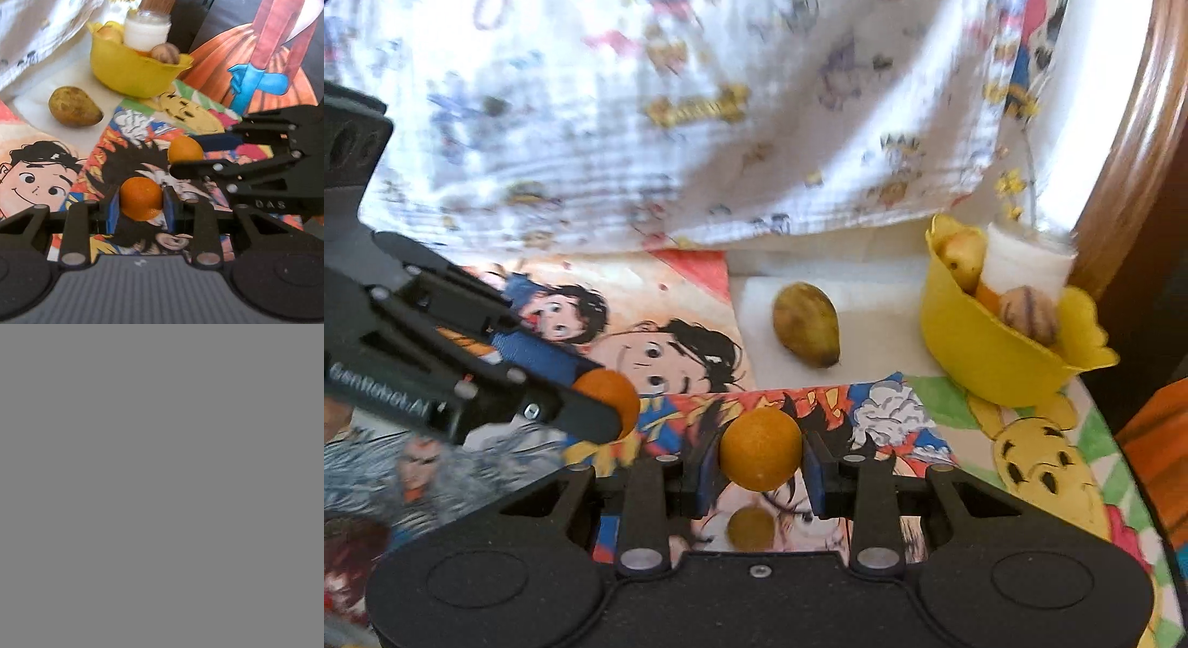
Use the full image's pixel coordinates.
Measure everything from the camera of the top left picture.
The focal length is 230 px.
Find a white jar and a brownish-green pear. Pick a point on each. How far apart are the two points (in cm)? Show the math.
White jar: at (147, 33), depth: about 36.0 cm
Brownish-green pear: at (74, 111), depth: about 26.9 cm
Difference in the image plane: about 17.0 cm
Depth difference = 36.0 - 26.9 = 9.1 cm
Straight-line distance = sqrt(difference in the image plane^2 + depth difference^2) = sqrt(17.0^2 + 9.1^2) = 19.3 cm
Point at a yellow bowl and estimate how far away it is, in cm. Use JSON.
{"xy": [136, 76], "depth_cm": 38.0}
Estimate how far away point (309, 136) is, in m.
0.155
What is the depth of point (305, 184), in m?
0.120
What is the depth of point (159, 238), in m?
0.221
